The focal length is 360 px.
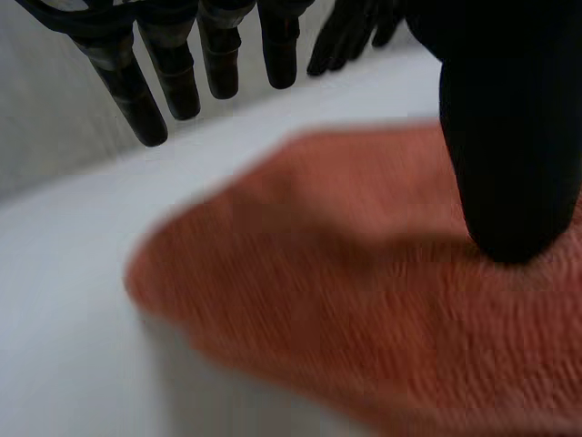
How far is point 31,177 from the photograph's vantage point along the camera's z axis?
1.743 ft

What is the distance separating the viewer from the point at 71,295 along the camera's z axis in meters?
0.311

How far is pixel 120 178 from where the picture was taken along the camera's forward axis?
1.664 ft

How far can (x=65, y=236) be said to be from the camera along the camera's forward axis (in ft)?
1.283

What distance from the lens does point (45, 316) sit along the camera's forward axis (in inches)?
11.70

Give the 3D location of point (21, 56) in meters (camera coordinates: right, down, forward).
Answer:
(-0.372, -0.226, 0.487)

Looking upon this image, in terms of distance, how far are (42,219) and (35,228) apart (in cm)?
2.1

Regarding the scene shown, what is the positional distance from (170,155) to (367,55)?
53.7 centimetres

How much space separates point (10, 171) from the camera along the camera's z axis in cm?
51.5

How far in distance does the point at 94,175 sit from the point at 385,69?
0.564 meters

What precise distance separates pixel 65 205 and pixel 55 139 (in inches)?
5.28

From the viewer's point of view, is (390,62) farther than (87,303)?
Yes

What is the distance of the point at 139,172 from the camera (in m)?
0.510

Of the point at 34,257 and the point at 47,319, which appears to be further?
the point at 34,257

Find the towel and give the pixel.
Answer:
(364, 309)

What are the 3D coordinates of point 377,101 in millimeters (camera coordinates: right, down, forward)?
(120, -168, 497)

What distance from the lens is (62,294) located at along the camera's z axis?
315 millimetres

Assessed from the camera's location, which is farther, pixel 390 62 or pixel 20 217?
pixel 390 62
